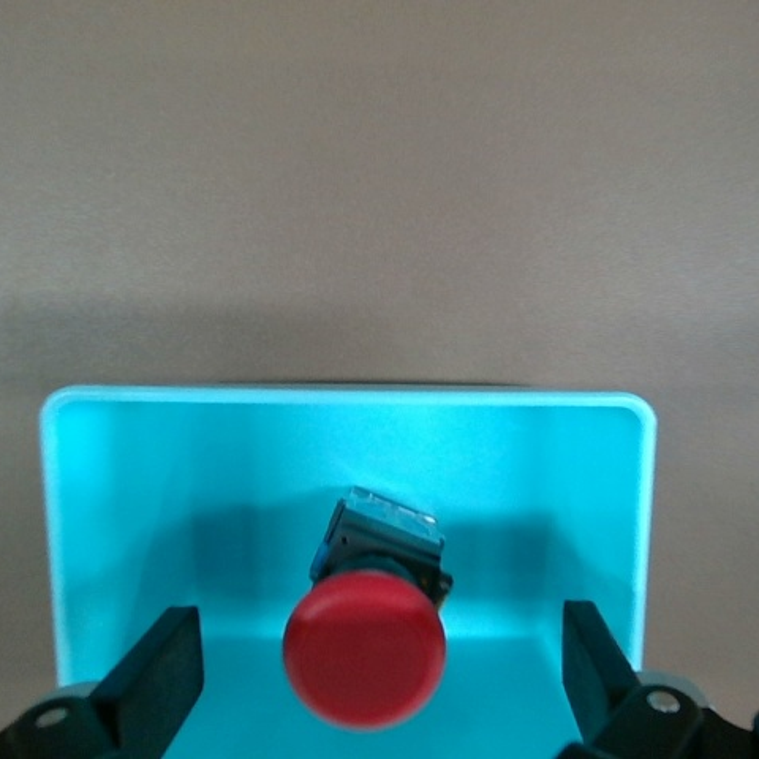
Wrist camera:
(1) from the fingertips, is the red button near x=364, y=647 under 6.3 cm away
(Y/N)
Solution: Y
